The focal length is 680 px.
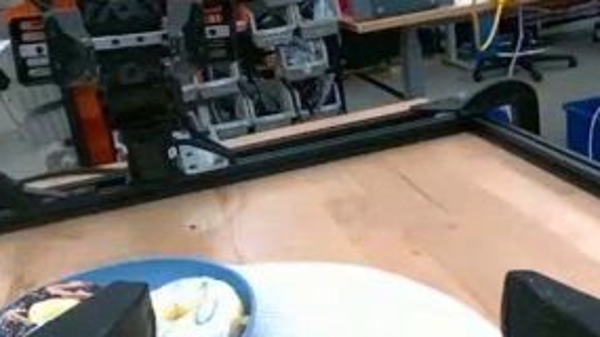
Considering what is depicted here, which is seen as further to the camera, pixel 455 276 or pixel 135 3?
pixel 135 3

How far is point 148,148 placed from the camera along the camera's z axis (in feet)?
2.402

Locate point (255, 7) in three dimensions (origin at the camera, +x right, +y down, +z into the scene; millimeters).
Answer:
(-145, -512, 2179)

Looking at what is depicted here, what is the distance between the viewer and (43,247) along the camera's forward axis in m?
0.661

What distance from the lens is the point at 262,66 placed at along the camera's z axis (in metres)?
2.315

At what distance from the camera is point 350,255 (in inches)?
21.30

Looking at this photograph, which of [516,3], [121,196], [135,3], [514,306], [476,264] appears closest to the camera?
[514,306]

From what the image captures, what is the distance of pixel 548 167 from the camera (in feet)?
2.137

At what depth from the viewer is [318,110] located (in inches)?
93.01

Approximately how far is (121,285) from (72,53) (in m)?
0.466

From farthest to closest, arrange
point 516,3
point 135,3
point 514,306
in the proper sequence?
point 516,3
point 135,3
point 514,306

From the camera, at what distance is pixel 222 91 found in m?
2.270

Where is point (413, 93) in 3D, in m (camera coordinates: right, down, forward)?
(0.457, -0.303, 2.819)

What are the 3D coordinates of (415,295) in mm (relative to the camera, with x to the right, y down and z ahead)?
(78, 87, 468)

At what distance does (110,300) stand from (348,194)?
57.9 centimetres

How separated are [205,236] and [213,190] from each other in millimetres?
125

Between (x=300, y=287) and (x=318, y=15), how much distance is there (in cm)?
181.6

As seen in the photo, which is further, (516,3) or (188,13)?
(516,3)

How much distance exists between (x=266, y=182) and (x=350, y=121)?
0.489 ft

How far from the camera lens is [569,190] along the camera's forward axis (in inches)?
23.42

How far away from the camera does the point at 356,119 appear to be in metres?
0.835

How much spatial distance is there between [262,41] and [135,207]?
151.5cm

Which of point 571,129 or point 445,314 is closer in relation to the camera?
point 445,314
